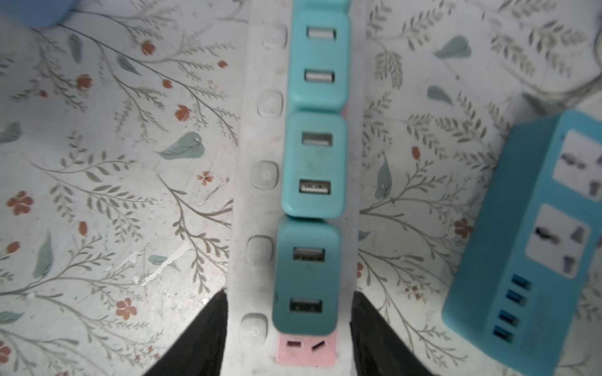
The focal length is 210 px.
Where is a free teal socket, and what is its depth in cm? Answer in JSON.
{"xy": [320, 55], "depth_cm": 8.7}
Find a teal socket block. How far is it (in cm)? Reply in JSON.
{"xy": [308, 239], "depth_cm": 8.2}
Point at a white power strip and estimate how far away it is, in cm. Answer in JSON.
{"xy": [251, 338], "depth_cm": 12.2}
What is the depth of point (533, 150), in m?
0.143
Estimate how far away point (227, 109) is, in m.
0.162
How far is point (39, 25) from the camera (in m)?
0.155
